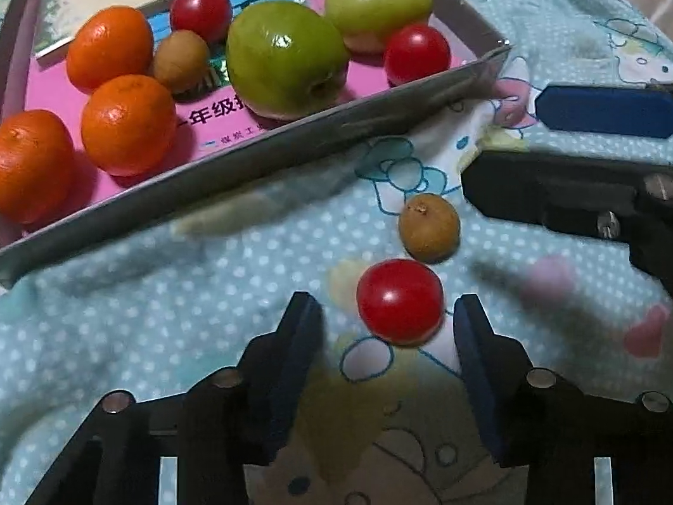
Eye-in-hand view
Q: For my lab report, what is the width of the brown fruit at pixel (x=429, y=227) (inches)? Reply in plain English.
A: Edge to edge, the brown fruit at pixel (x=429, y=227) spans 0.9 in.
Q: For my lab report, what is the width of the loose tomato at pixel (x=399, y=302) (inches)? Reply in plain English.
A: Edge to edge, the loose tomato at pixel (x=399, y=302) spans 1.1 in.
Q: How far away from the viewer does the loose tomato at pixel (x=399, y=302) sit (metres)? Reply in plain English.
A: The camera sees the loose tomato at pixel (x=399, y=302) at a depth of 0.118 m.
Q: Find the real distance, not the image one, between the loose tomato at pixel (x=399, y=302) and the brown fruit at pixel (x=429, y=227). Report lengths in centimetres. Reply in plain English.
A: Straight-line distance, the loose tomato at pixel (x=399, y=302) to the brown fruit at pixel (x=429, y=227): 3.3 cm.
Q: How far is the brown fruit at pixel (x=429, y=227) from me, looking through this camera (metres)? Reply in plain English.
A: From the lens, the brown fruit at pixel (x=429, y=227) is about 0.140 m away.
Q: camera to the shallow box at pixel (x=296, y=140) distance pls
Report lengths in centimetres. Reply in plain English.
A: Looking through the camera, the shallow box at pixel (x=296, y=140) is about 12.0 cm away.
